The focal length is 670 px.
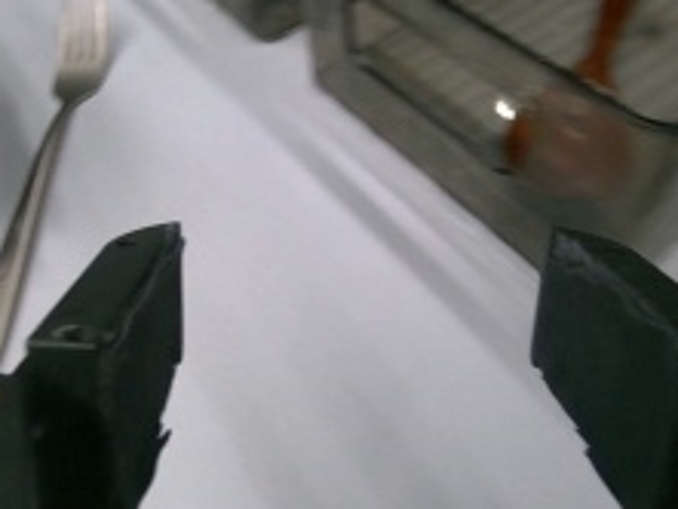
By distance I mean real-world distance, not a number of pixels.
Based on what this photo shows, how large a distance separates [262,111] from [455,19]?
0.113 metres

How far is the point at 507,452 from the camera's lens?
18.8 cm

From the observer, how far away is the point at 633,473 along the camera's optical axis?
0.261 feet

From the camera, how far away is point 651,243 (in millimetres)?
201

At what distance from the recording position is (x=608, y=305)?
0.275 feet

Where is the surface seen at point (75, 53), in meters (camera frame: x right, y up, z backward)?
(-0.123, 0.094, -0.299)

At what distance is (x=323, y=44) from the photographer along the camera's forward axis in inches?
10.03

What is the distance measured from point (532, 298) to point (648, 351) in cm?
14.1

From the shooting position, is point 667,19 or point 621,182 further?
point 667,19

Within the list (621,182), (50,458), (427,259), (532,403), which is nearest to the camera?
(50,458)

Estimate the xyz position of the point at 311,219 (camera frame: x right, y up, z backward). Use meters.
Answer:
(-0.010, 0.013, -0.239)

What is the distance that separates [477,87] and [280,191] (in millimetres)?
93

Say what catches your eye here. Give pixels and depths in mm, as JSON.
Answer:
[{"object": "reddish-brown spoon", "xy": [612, 19], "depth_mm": 279}]

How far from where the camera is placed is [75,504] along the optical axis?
0.069 meters

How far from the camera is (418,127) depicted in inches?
9.07

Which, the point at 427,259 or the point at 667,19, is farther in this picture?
the point at 667,19

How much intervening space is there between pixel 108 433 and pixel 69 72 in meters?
0.267

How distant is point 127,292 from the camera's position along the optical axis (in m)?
0.076
